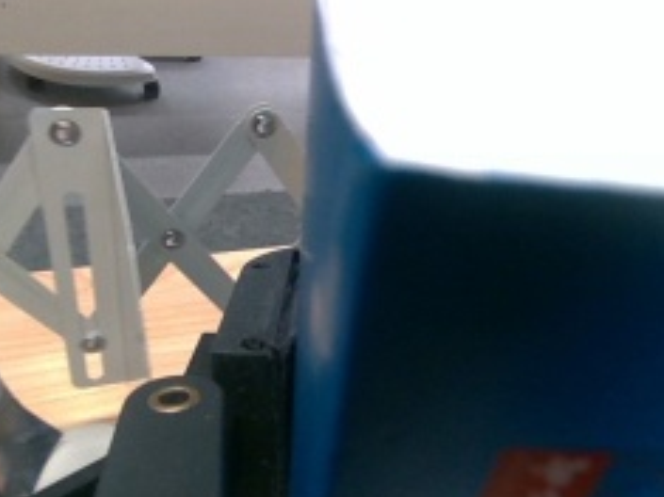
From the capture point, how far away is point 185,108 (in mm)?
1889

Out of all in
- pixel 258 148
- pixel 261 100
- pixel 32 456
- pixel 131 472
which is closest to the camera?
pixel 131 472

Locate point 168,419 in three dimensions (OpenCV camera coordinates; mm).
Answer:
(-20, 21, 74)

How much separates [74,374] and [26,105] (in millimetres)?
1722

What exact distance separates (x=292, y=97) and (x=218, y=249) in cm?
85.0

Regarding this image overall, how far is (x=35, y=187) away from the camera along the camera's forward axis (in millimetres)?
212

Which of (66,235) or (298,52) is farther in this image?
(298,52)

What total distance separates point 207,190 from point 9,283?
0.269ft

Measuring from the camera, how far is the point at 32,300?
237 millimetres

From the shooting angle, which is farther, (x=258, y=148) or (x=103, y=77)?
(x=103, y=77)

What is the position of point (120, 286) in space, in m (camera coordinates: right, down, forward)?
(-0.083, 0.015, 0.239)

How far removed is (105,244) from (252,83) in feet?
6.405

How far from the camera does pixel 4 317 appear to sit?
1.068ft

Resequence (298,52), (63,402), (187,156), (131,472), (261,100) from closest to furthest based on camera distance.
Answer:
(131,472)
(63,402)
(298,52)
(187,156)
(261,100)

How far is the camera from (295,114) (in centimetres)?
195.7

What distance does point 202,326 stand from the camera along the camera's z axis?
341 mm

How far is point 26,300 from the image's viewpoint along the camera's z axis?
0.774 ft

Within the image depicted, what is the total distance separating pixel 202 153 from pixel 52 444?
1497mm

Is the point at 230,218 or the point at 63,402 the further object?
the point at 230,218

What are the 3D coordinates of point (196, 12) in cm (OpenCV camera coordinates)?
(-29.1, -50.6, 132.5)

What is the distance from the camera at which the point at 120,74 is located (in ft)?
5.766

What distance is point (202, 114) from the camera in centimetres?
187.2

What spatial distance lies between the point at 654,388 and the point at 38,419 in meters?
0.271
